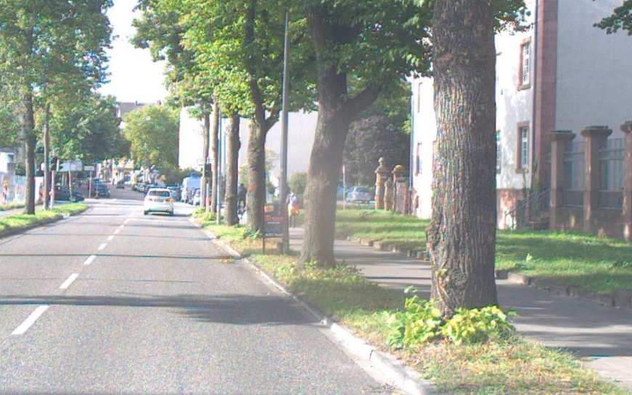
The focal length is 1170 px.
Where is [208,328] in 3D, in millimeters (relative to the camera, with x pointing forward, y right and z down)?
(13518, -1248, 1443)

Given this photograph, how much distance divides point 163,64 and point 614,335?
4631 centimetres

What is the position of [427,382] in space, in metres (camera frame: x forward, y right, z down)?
(9.37, 0.87, 1.39)

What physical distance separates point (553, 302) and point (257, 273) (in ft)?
25.4

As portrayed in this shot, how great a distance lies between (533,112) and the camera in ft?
159

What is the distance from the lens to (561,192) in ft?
149

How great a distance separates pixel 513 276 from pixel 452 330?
35.0 feet

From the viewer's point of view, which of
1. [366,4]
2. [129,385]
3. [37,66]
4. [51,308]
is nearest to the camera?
[129,385]

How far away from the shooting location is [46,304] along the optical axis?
15641 millimetres

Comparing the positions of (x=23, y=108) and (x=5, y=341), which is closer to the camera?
(x=5, y=341)

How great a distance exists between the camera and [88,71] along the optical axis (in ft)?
168

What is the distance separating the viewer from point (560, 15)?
1867 inches

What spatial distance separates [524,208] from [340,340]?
1460 inches

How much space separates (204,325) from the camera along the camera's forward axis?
45.1 feet

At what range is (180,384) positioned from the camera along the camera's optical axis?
30.7ft

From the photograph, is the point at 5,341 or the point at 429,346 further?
the point at 5,341

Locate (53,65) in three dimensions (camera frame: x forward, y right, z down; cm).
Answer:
(5095, -1165, -559)

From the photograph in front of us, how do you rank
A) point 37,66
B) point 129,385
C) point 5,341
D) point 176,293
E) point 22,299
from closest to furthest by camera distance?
point 129,385
point 5,341
point 22,299
point 176,293
point 37,66

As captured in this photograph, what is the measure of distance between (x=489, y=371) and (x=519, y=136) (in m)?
41.4

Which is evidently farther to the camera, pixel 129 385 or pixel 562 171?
pixel 562 171

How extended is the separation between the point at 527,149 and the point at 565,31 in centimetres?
500

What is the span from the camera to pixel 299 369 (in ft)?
34.5

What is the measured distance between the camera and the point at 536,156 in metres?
47.8
